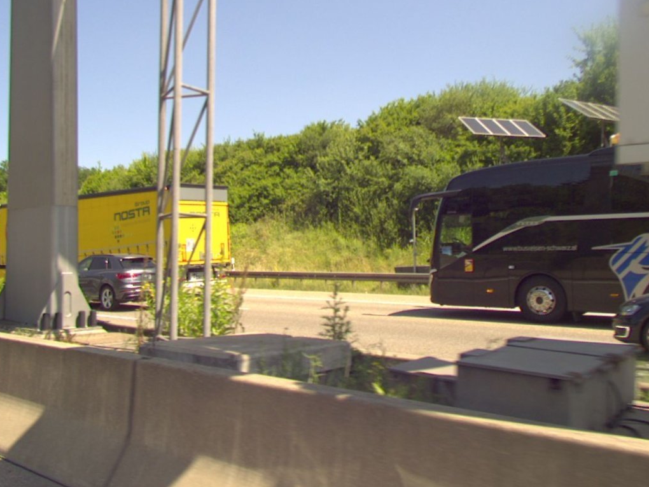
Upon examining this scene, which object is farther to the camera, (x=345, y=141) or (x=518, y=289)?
(x=345, y=141)

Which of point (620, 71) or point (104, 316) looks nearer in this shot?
point (620, 71)

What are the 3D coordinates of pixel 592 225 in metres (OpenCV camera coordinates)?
(5.38, -0.34, 13.15)

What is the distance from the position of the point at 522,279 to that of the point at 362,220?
18198mm

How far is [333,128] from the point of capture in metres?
35.6

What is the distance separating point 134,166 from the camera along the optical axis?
5020 centimetres

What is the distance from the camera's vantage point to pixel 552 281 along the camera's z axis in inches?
538

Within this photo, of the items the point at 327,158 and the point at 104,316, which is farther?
the point at 327,158

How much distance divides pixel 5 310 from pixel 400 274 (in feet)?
58.6

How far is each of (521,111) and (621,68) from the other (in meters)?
27.8

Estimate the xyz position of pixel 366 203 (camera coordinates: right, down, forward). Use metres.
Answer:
(2.05, -1.95, 32.02)

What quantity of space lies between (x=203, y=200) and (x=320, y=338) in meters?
7.09

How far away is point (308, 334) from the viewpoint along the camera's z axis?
40.2 ft

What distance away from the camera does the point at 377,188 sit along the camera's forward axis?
3204cm

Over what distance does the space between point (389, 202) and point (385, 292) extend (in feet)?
30.2

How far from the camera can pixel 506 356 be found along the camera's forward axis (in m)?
9.63

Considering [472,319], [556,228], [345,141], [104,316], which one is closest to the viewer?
[556,228]

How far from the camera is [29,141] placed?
632 centimetres

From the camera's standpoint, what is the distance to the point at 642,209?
41.5 feet

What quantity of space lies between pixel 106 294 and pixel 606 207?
12.7m

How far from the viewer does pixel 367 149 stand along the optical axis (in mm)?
35067

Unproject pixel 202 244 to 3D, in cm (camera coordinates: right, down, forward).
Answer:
(-99, 1, 511)

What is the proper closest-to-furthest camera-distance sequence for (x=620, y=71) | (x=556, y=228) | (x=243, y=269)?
(x=620, y=71), (x=243, y=269), (x=556, y=228)
